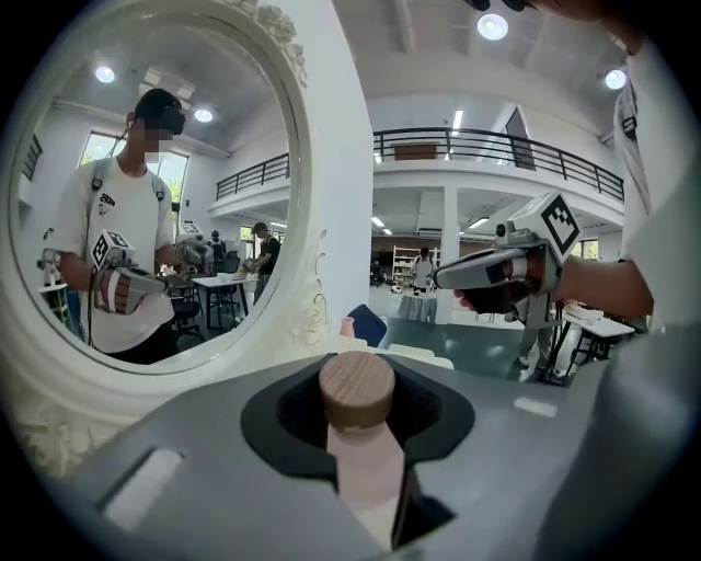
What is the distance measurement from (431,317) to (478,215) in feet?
9.925

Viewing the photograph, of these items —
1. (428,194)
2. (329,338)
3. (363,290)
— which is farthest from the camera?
(428,194)

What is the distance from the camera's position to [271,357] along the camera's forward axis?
0.906 feet

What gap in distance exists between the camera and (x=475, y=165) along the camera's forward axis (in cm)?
206.4

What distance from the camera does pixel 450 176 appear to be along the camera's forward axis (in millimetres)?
2268

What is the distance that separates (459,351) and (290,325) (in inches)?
89.15

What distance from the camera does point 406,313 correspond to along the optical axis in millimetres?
2939

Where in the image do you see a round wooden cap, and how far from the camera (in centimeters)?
(356, 389), 7.0 centimeters

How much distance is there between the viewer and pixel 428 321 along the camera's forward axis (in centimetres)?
278.8

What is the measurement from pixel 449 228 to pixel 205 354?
116.59 inches

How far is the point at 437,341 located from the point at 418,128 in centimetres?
380.3

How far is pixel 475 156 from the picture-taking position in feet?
7.352

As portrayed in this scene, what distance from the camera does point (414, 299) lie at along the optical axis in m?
2.874

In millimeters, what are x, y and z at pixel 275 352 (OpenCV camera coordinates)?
(-150, 145, 289)

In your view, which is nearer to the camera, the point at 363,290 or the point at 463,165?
the point at 363,290

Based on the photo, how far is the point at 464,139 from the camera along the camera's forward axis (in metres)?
2.205

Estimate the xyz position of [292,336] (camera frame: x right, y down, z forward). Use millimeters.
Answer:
(-131, 130, 340)

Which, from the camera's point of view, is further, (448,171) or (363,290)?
(448,171)
